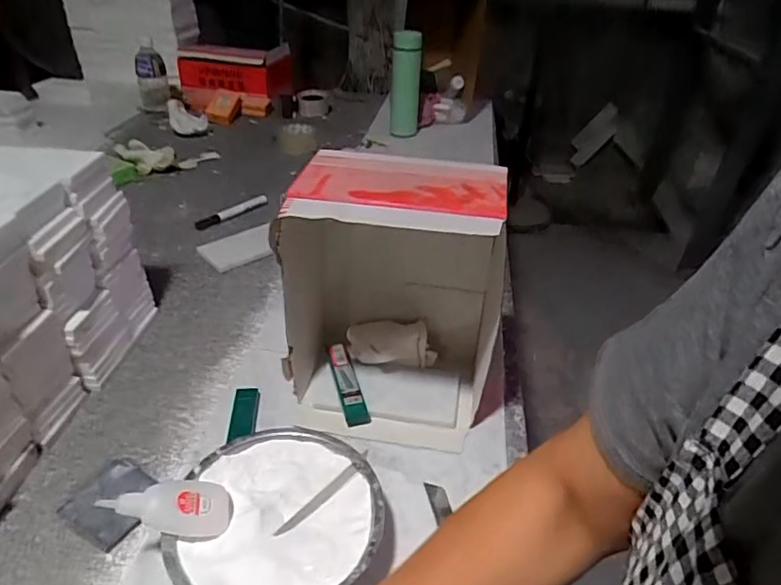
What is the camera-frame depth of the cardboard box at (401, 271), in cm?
54.9
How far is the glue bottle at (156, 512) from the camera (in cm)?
42.2
